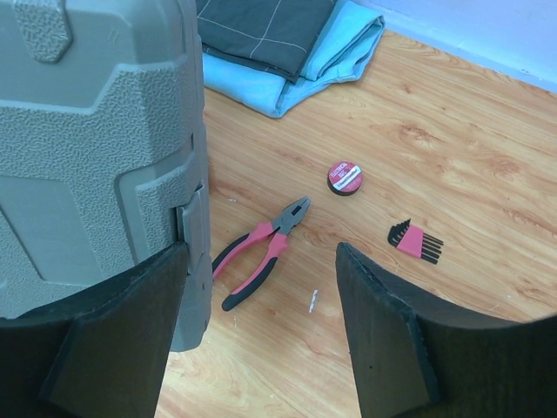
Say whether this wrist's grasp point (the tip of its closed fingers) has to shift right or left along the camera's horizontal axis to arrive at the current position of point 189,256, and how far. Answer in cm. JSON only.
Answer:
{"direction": "left", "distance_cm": 3.4}

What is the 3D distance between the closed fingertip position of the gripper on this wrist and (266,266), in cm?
23.6

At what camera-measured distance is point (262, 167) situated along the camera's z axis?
44.1cm

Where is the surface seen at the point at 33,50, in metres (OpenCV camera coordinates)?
(-0.072, -0.046, 0.099)

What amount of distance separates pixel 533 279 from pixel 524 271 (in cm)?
1.3

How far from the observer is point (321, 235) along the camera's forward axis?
0.407 meters

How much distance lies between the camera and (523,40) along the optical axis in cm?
45.8

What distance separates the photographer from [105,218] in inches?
5.47

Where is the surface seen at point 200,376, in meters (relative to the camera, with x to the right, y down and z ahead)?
(-0.081, 0.182, 0.360)

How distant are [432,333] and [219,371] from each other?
13.77 inches

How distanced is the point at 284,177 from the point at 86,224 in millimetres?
311

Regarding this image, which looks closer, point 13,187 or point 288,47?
point 13,187

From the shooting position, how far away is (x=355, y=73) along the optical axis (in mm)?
464

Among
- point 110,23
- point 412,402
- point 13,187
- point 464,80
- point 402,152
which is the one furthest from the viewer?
point 464,80

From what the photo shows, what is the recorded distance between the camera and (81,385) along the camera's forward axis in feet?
0.223

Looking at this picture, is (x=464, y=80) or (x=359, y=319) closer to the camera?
(x=359, y=319)

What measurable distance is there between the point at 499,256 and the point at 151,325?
415 millimetres

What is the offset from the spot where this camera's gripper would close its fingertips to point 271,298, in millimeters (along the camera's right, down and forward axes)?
(1, 84, 236)

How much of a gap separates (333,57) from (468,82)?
19.6 cm

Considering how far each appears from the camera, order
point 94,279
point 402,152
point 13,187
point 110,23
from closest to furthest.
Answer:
point 110,23 < point 13,187 < point 94,279 < point 402,152

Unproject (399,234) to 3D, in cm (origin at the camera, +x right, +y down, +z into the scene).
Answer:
(14.7, 3.3, 40.1)

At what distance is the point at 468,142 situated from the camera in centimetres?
44.3

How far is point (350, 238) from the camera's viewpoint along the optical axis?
405 mm

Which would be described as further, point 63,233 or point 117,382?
point 63,233

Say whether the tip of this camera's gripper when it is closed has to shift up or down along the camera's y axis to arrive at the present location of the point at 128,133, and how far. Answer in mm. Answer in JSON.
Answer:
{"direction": "up", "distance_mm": 45}

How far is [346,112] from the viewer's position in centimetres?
46.5

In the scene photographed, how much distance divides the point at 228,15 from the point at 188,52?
41.1 centimetres
